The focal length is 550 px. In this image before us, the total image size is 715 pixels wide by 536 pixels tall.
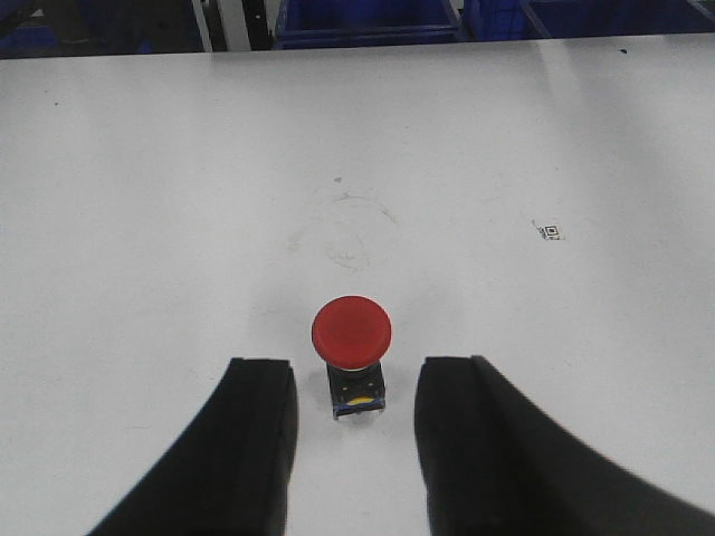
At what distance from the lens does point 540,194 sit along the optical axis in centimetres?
41.6

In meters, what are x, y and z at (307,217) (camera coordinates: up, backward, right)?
(0.024, -0.403, -0.034)

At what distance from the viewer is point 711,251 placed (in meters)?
0.387

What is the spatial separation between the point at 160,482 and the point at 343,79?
46.0 centimetres

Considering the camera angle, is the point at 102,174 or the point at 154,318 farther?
the point at 102,174

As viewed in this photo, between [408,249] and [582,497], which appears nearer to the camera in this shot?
[582,497]

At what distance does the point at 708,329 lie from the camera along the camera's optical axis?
0.352 m

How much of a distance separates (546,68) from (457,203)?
187mm

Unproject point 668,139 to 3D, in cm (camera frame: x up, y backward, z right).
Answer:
(9.0, -45.1, 25.4)

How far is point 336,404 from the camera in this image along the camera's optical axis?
0.291m

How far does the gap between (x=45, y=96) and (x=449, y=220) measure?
366mm

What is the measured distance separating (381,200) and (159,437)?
0.216 metres

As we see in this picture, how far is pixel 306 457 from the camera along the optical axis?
1.007 ft

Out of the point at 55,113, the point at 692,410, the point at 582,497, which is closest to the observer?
the point at 582,497

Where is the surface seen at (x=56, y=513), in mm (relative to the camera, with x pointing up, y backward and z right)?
(-138, -290, -155)

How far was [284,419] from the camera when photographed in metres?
0.092

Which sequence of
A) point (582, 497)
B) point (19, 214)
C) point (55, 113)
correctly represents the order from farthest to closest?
point (55, 113) → point (19, 214) → point (582, 497)

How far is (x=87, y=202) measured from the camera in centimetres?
41.1

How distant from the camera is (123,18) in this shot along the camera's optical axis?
64.8cm

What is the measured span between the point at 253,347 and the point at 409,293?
0.351 ft

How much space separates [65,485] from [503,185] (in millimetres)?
342

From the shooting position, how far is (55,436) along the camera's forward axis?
1.027 feet
